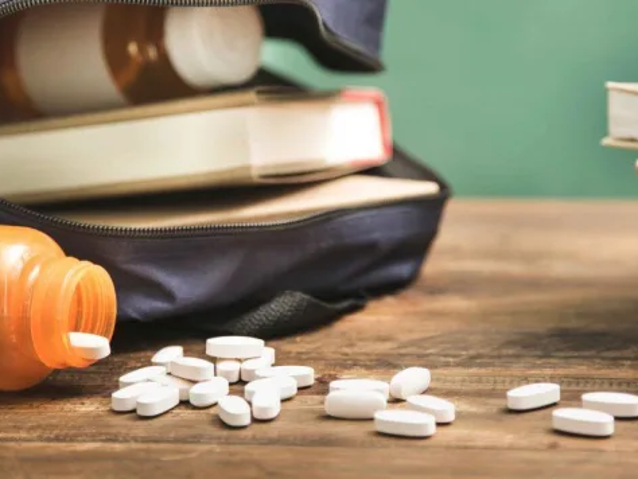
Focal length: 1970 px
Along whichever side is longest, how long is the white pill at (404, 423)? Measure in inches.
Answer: 0.7 in
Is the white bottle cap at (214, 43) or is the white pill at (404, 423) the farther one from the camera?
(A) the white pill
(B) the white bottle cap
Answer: B
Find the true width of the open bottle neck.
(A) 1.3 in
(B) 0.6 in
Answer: A
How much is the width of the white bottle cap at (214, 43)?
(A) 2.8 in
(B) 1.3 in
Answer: B
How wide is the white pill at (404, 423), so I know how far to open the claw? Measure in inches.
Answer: 0.3 in
